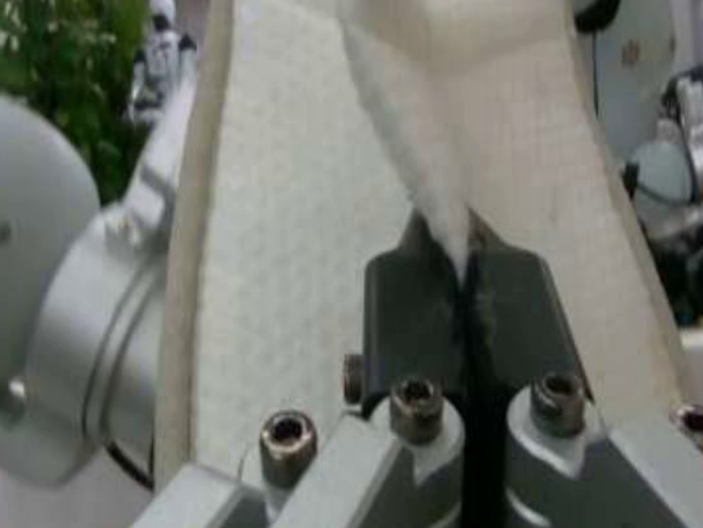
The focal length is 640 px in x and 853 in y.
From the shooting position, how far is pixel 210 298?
0.507 ft

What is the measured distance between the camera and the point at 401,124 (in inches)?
5.33

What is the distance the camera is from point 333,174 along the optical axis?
0.531ft

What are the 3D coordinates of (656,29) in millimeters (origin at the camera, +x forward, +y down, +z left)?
(944, -269, -466)

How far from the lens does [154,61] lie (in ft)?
13.703

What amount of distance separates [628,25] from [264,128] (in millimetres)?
917

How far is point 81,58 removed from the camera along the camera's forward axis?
384.4 cm

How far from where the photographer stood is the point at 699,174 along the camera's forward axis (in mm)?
848

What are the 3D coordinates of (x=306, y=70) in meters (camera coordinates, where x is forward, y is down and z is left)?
(0.174, -0.040, 0.012)

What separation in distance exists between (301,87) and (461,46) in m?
0.048

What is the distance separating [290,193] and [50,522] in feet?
2.017

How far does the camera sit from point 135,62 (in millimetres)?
4195

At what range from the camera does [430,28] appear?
17.7 centimetres

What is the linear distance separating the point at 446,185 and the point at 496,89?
6.2cm

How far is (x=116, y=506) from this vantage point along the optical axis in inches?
25.09

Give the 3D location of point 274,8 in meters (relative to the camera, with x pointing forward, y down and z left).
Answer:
(0.183, -0.055, 0.022)
